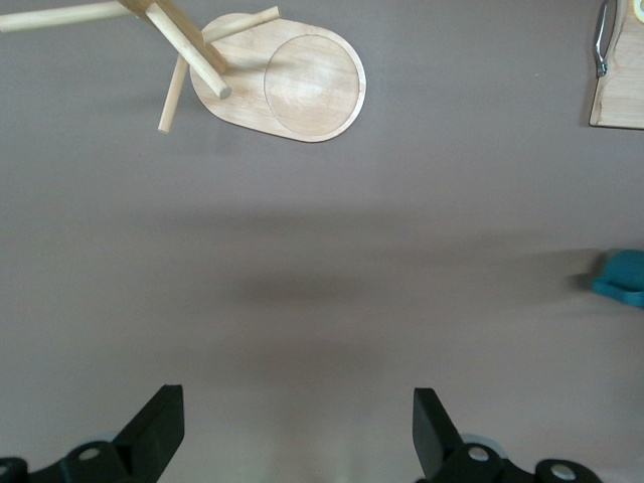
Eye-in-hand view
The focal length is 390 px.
Query: How far is the cup at <619, 281> from where the picture was taken?
Result: 532 millimeters
Query: So how far away from us is the rack at <293, 85> in this picture?
Result: 492 millimeters
Query: how far is the rack at <293, 85> from the cup at <619, 281> in real life
Result: 513 millimeters
Query: how about pixel <247, 165>, is it farther than 240 millimeters from the camera
Result: yes
